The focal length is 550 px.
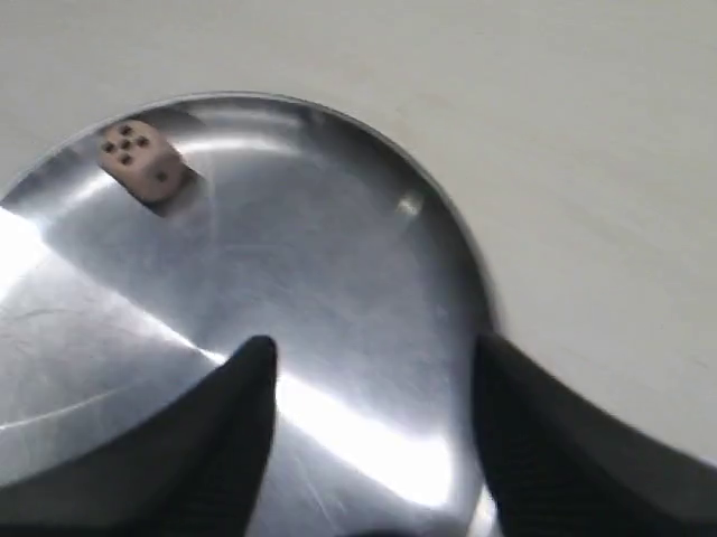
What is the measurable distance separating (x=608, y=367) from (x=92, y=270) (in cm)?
23.0

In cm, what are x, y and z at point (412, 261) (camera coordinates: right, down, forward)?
(2.5, 0.6, 24.8)

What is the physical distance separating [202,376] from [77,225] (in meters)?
0.102

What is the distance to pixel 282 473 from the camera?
0.708 ft

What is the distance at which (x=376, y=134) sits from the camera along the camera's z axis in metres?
0.267

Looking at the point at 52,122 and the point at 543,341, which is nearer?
the point at 543,341

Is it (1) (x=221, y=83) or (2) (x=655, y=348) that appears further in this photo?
(1) (x=221, y=83)

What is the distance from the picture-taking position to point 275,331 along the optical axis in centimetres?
24.2

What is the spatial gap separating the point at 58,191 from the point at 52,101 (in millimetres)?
73

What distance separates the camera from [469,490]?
0.653 ft

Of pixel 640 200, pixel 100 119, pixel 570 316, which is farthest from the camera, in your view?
pixel 100 119

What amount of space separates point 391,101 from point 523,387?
8.95 inches

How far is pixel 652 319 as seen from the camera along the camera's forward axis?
227 millimetres

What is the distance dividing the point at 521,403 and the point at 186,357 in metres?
0.182

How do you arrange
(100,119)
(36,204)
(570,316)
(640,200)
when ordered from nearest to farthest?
(570,316)
(640,200)
(36,204)
(100,119)

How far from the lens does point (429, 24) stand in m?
0.319

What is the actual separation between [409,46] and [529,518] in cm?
27.3

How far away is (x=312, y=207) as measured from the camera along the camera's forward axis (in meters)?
0.268

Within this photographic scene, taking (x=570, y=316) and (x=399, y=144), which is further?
(x=399, y=144)

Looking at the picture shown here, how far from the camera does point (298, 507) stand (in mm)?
209

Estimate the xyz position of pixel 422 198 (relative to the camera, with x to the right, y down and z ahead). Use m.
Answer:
(0.030, -0.022, 0.252)

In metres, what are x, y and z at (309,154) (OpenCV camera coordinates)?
(-0.024, -0.046, 0.277)

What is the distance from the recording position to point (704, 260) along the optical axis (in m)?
0.236
